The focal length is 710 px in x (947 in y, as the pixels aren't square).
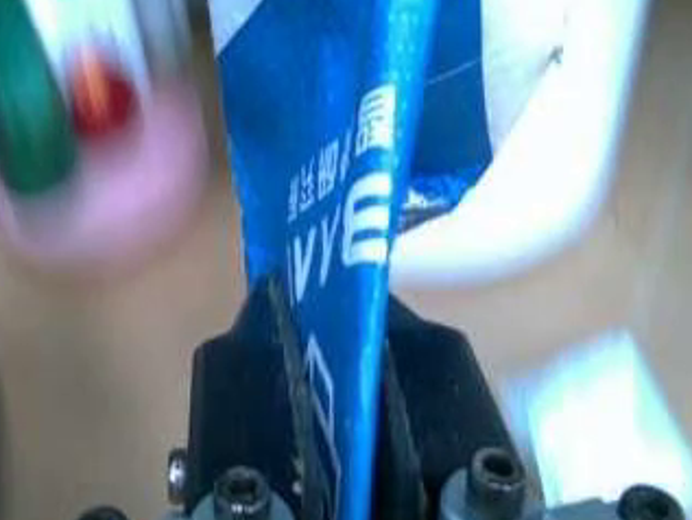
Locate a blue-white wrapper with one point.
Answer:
[359, 112]

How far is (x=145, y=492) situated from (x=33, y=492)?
0.079 meters

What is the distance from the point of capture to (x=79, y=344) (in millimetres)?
542

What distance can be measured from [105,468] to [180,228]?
0.209 m

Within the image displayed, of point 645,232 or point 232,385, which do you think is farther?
point 645,232

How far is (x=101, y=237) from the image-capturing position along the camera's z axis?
2.006 feet

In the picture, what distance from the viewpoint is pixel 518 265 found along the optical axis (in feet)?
1.886

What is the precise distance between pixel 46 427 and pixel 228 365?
17.13 inches

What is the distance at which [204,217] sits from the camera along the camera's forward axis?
25.08 inches

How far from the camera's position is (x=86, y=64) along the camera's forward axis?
64.8cm

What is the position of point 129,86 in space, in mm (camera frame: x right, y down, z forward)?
(-213, -127, 681)

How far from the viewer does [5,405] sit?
0.502m

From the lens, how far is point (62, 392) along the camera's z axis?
510mm

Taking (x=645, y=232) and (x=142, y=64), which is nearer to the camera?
(x=645, y=232)

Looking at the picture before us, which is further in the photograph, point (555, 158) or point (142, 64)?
point (142, 64)

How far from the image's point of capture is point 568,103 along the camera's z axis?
20.68 inches

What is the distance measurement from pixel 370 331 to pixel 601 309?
1.556ft

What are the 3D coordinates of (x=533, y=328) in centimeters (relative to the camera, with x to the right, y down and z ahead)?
(13.1, 3.8, 53.2)
